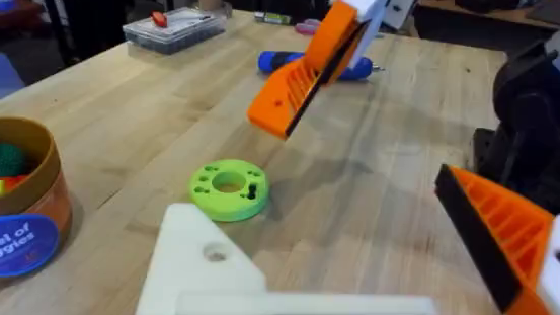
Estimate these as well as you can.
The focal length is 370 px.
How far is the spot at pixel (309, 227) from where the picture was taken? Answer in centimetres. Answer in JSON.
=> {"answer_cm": 38.9}
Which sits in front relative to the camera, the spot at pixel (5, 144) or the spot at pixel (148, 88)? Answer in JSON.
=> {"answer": "spot at pixel (5, 144)"}
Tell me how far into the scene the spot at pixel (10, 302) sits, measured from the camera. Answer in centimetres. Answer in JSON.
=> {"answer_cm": 30.0}
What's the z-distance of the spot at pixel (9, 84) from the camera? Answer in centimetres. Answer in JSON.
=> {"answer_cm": 143.6}
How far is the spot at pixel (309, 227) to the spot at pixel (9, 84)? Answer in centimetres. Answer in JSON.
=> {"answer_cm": 156.9}
